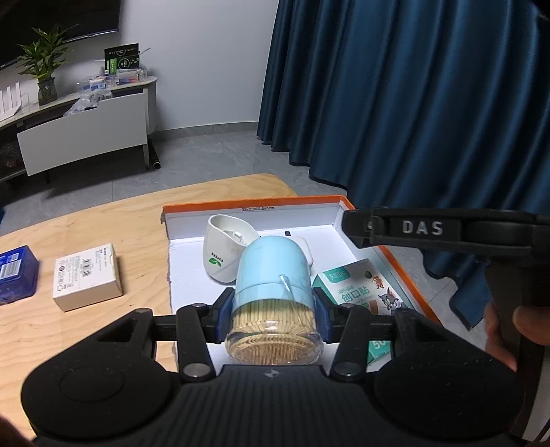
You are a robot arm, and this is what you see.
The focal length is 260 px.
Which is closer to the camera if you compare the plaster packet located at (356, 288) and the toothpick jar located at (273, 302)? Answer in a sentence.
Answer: I'd say the toothpick jar.
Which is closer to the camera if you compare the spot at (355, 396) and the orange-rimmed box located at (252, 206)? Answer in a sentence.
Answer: I'd say the spot at (355, 396).
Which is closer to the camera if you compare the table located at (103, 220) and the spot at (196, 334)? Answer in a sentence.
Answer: I'd say the spot at (196, 334).
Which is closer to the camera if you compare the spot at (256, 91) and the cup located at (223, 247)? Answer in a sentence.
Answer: I'd say the cup located at (223, 247).
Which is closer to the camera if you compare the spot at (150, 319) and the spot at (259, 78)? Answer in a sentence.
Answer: I'd say the spot at (150, 319).
